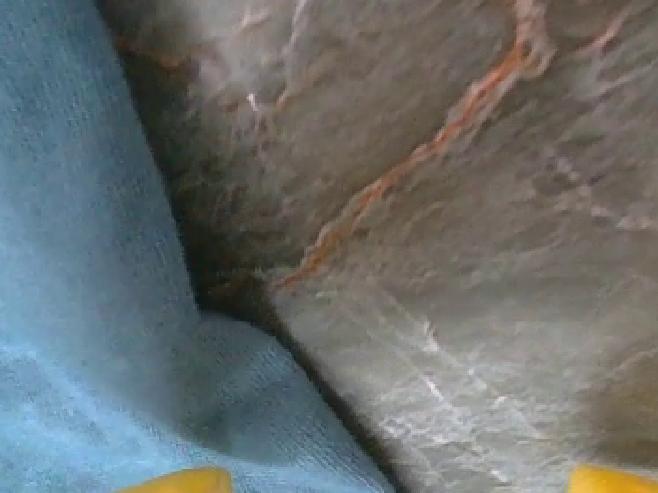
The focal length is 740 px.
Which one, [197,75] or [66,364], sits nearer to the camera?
[197,75]

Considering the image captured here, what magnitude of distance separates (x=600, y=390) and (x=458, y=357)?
0.018 meters

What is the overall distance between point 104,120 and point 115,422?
0.162 ft

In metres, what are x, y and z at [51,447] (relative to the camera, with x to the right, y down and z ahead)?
(-0.047, 0.034, 0.129)

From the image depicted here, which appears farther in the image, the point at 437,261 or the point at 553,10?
the point at 437,261

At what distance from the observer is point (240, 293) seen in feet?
0.322

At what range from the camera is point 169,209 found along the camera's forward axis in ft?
0.293

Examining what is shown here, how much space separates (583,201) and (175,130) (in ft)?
0.149

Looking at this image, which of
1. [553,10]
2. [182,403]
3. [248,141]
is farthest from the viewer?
[182,403]

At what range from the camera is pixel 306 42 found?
7.2 centimetres

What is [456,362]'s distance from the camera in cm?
9.4

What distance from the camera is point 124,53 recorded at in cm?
8.0

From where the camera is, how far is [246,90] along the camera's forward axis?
77mm

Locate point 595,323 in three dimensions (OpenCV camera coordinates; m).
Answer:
(0.031, 0.009, 0.082)

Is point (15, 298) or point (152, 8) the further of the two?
point (15, 298)

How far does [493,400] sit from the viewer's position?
0.096m

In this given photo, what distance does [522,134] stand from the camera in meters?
0.070

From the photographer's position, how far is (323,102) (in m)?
0.075

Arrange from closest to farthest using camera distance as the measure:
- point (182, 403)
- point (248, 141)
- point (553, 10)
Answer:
1. point (553, 10)
2. point (248, 141)
3. point (182, 403)

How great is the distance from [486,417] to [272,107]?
0.167ft

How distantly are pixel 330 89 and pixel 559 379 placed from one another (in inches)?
1.81

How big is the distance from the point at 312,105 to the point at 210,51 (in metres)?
0.012

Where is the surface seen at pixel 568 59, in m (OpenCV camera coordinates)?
(0.022, -0.017, 0.064)
